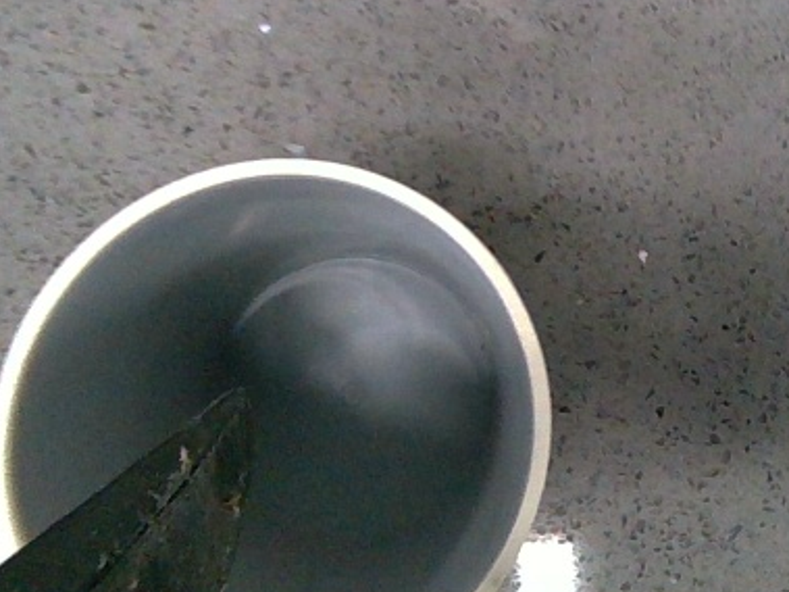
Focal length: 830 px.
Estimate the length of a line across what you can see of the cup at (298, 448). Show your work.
Actual size ≈ 7.9 cm
Opposite edges: (16, 338), (523, 537)
Apparent size = sqrt((523 - 16)^2 + (537 - 338)^2) = 545 px
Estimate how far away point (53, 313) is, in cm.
12.1
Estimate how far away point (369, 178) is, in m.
0.129
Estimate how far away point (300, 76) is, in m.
0.229
